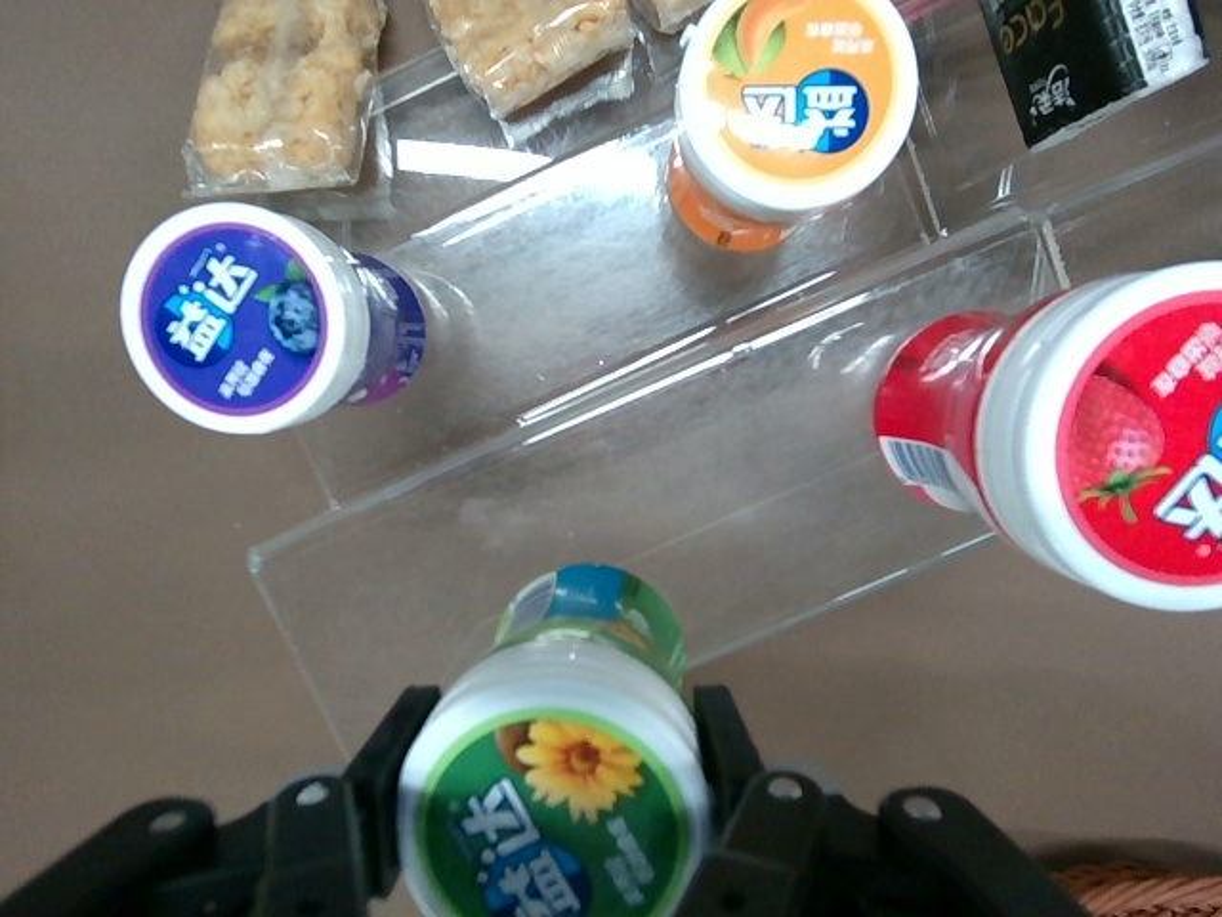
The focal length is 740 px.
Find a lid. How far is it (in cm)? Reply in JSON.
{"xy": [243, 314], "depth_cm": 17.4}
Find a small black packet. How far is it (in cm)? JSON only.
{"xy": [1075, 58], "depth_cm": 20.2}
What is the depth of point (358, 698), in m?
0.21
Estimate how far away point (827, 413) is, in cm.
19.7
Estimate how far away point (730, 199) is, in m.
0.18
